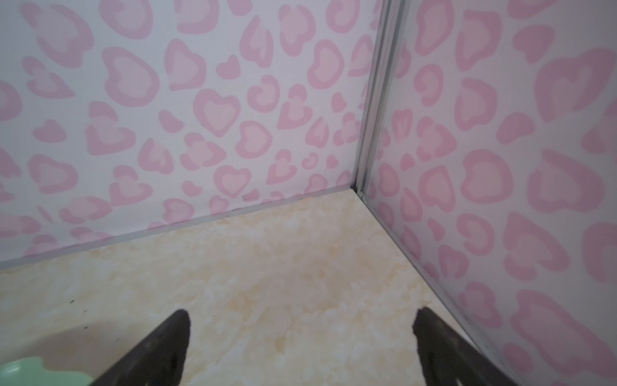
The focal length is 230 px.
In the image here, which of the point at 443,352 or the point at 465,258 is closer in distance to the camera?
the point at 443,352

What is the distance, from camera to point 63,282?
1.114 ft

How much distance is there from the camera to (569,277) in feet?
0.857

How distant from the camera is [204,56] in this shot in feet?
1.082

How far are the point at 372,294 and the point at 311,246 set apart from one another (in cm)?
12.2

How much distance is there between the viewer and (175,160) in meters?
0.397

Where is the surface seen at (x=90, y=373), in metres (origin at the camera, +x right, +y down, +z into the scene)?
(-0.256, 0.198, 0.260)

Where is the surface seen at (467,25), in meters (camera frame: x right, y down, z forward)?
(0.204, -0.203, 0.300)

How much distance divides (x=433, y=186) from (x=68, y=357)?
56.1 cm

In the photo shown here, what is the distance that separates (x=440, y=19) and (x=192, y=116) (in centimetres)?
39.4

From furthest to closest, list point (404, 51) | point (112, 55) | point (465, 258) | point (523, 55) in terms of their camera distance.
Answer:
1. point (404, 51)
2. point (465, 258)
3. point (112, 55)
4. point (523, 55)

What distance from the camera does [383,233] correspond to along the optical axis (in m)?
0.443

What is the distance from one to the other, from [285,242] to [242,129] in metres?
0.207

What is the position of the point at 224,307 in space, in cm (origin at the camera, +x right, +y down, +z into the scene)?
(-12.1, 15.4, 32.6)

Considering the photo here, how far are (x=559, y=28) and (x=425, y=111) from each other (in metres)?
0.164

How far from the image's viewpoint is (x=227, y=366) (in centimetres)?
27.6

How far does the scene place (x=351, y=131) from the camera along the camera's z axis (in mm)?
498

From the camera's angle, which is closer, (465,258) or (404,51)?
(465,258)

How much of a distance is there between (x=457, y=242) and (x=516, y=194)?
11.5 cm

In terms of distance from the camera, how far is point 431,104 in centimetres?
37.3

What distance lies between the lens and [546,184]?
26.4 cm

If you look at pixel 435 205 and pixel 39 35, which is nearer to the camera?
pixel 39 35

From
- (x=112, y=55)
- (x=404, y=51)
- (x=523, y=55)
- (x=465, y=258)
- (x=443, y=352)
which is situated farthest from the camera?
(x=404, y=51)
